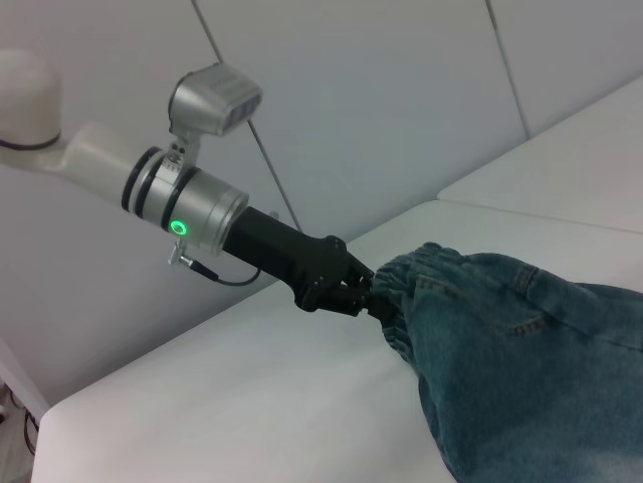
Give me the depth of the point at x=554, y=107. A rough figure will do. 0.96 m
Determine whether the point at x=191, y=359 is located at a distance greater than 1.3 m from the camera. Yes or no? no
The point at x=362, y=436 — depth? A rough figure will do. 0.45 m
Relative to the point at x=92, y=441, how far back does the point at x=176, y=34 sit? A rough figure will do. 0.12 m
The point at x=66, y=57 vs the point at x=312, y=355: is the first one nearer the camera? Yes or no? no
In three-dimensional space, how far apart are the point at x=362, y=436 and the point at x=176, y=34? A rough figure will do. 0.54 m
